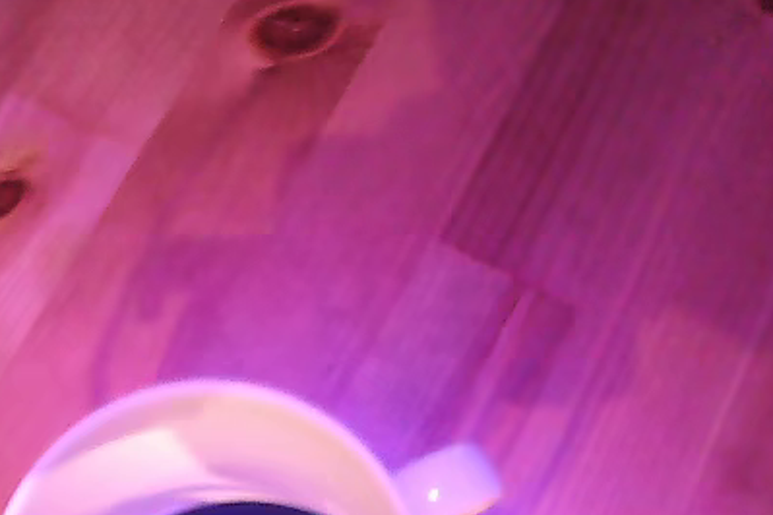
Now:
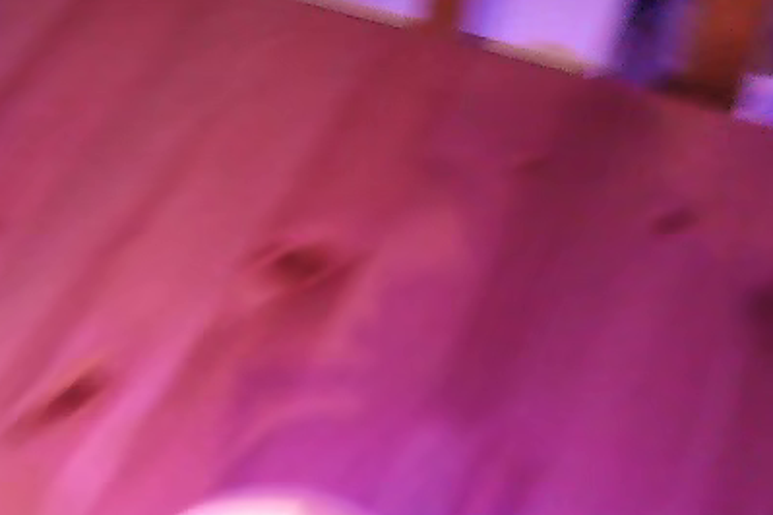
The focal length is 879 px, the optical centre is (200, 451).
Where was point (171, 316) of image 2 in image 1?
[127, 92]
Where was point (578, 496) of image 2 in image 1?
[615, 356]
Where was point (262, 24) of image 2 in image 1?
out of view
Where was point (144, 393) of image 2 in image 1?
[90, 197]
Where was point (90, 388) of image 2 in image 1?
[20, 185]
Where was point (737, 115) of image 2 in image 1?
out of view
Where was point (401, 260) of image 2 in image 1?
[428, 32]
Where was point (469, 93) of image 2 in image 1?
out of view
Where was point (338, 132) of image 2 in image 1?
out of view
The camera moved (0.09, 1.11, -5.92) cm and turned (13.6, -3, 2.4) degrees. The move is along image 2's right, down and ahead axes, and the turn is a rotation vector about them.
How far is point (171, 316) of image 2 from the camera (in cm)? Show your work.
Match in image 1: (127, 92)
Lens distortion: small
Without the rotation = (127, 92) rotated by (-13.6, 3, -2.4) degrees = (167, 321)
Parallax in y = 321 - 316 = 5 px, too small to triangulate
Estimated depth ~ 34.9 cm
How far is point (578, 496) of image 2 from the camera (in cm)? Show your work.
Match in image 1: (615, 356)
Lens distortion: small
Without the rotation = (615, 356) rotated by (-13.6, 3, -2.4) degrees = (673, 547)
Parallax in x = 673 - 578 = 95 px
Pixels from centre = 673 - 200 = 473 px
Depth = (focal length * move right - pixels from centre * move ahead) / parallax = (879 * 0.09 - 473 * (-5.92)) / 95 = (79.11 - (-2800.16)) / 95 = 2879.27 / 95 = 30.3 cm
